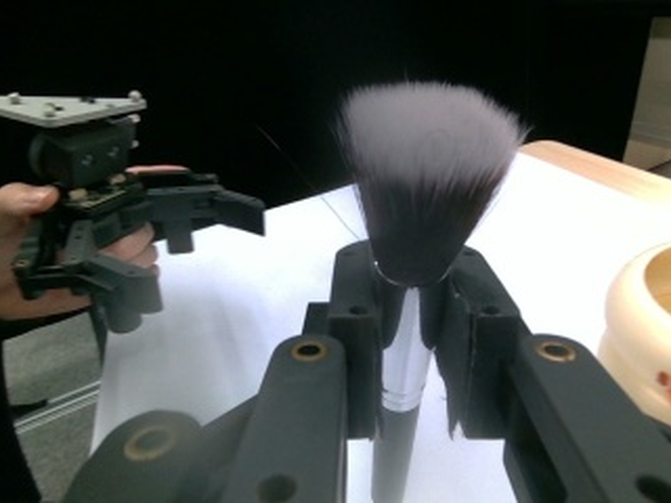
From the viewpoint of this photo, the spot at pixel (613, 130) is 1198 mm away.
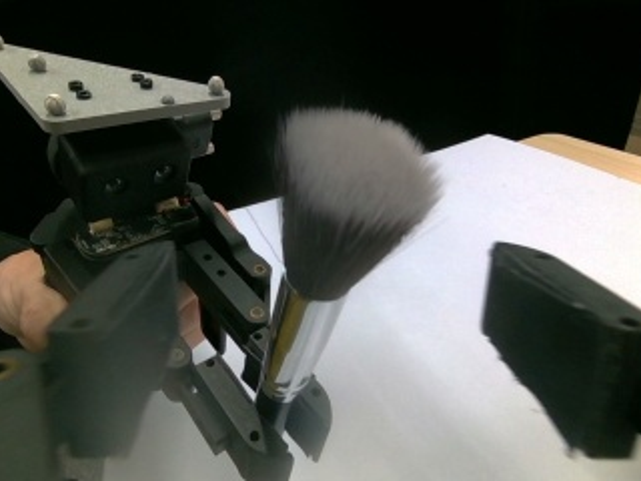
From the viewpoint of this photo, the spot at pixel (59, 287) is 158 mm away.
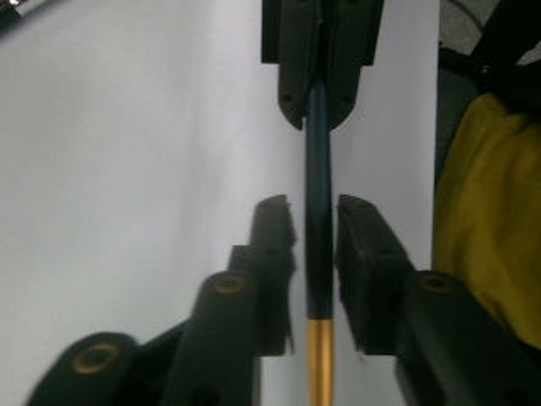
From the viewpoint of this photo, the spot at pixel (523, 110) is 274 mm away.
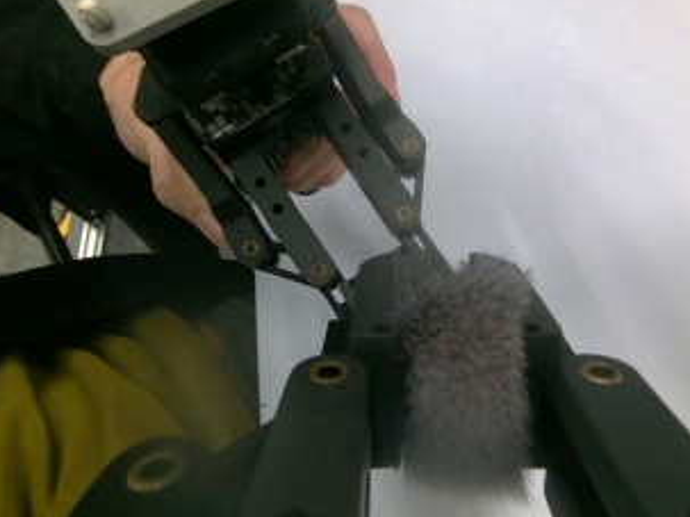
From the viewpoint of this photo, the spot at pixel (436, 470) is 73 mm away.
